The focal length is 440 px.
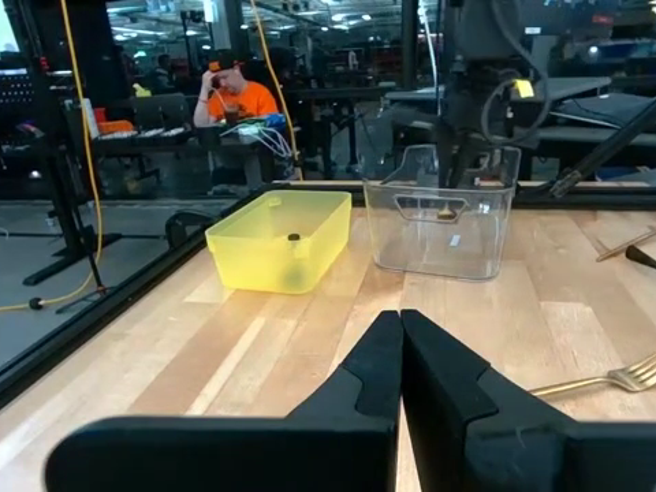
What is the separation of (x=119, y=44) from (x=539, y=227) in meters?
3.51

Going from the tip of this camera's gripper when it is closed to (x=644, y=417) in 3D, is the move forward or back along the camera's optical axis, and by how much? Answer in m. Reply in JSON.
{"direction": "forward", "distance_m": 0.180}

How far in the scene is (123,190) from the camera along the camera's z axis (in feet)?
12.06

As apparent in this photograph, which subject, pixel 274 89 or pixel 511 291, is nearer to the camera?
pixel 511 291

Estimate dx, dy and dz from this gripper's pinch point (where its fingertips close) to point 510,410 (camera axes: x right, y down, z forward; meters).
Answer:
(0.008, 0.002, -0.051)

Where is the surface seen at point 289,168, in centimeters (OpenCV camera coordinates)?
(-19.8, -40.1, 232.5)

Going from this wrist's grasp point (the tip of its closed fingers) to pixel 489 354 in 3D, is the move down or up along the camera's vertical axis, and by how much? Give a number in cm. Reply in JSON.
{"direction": "down", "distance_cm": 7.2}

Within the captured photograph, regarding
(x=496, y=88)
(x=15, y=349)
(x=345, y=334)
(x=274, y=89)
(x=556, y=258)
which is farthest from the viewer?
(x=274, y=89)

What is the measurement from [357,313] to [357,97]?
9.163ft

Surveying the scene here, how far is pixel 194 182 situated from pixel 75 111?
1422 mm

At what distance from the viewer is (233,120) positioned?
2.45 meters

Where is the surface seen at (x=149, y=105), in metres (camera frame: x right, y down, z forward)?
(-0.923, -0.728, 2.359)

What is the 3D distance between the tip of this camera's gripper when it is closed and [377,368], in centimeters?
3.7

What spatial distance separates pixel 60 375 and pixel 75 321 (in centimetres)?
7.9

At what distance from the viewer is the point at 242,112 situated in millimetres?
2573

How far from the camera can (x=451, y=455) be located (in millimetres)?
63

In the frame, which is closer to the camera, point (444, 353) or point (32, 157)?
point (444, 353)

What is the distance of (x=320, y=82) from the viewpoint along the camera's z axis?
3.14 meters

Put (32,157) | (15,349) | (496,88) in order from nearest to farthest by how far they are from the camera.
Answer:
1. (496,88)
2. (15,349)
3. (32,157)

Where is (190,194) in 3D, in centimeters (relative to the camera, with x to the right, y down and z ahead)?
(-110.2, -41.3, 364.8)

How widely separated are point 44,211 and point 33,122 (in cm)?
201.3

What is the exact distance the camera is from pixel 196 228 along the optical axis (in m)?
0.66

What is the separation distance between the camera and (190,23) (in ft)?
10.85

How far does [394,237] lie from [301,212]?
19.4cm

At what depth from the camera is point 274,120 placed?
2446 mm

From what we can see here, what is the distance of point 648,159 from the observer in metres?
0.83

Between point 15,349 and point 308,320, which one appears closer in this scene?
point 308,320
